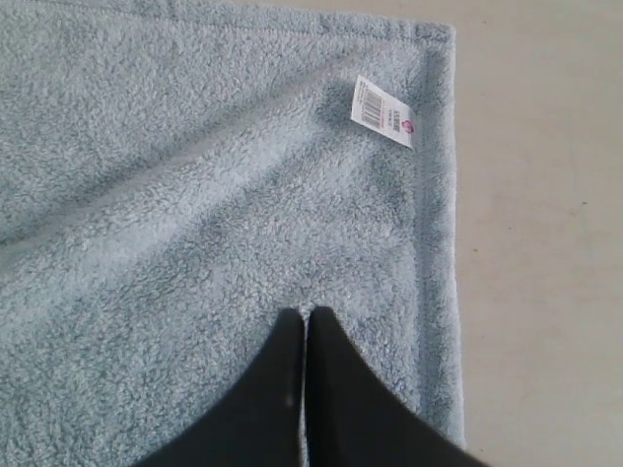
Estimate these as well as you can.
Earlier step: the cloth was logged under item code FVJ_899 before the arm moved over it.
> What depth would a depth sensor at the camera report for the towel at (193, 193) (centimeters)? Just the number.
23.9
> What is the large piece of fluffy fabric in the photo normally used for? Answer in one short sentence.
It is normally used for drying things, such as skin or hands.
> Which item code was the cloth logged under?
FVJ_899
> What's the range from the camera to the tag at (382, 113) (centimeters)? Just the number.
26.6
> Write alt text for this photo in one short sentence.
A dark gripper over a pale blue-grey towel with a small white label, lying on a beige surface.
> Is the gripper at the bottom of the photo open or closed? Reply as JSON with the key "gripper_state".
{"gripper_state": "closed"}
